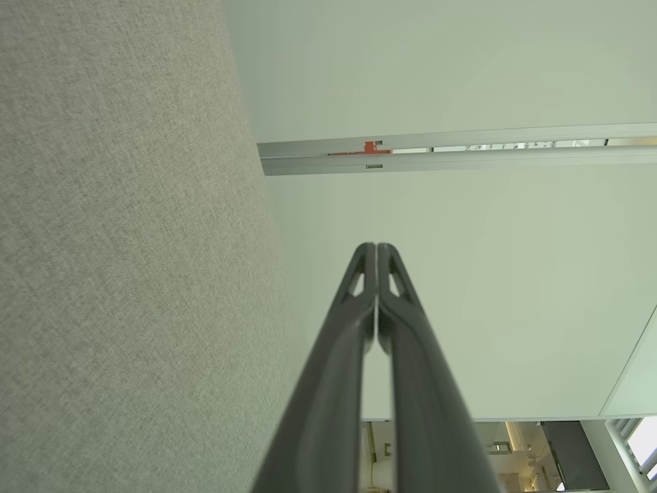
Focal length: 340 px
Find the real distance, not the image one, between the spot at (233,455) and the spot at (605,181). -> Around 0.81 meters.
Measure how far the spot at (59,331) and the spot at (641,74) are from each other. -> Around 0.84 meters.
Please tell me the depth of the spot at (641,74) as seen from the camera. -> Around 0.51 meters.
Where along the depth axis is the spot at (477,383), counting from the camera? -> Around 1.05 meters.
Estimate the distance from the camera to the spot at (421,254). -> Around 0.80 meters.
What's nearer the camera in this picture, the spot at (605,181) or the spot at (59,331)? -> The spot at (59,331).
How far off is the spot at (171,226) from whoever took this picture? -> Around 0.23 meters.
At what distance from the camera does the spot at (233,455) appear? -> Around 0.30 meters.
